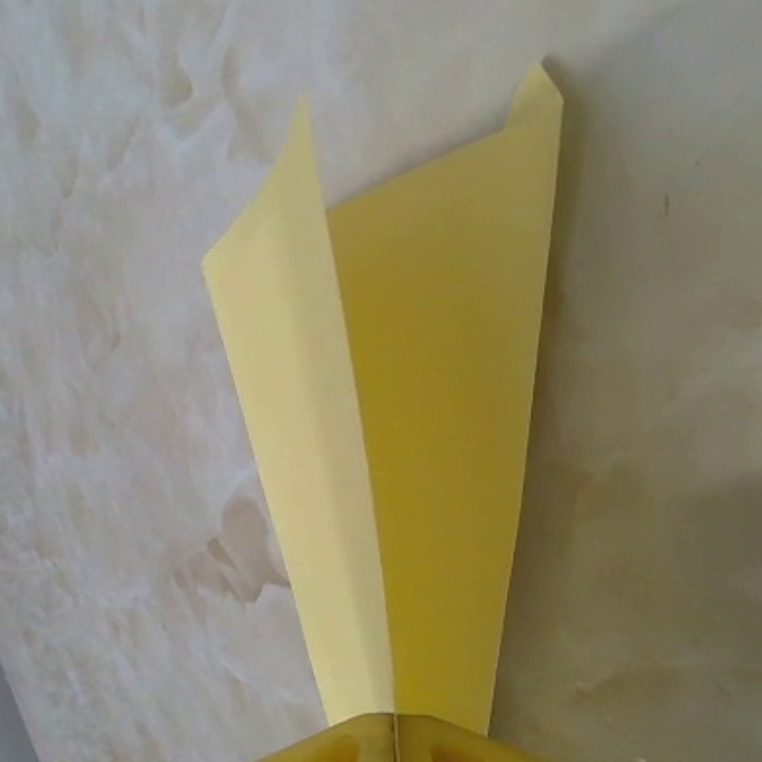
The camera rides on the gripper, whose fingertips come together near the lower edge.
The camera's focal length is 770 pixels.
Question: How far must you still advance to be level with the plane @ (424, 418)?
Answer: approx. 4.1 centimeters

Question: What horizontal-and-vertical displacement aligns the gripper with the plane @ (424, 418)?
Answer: 0.5 centimeters right, 2.7 centimeters up

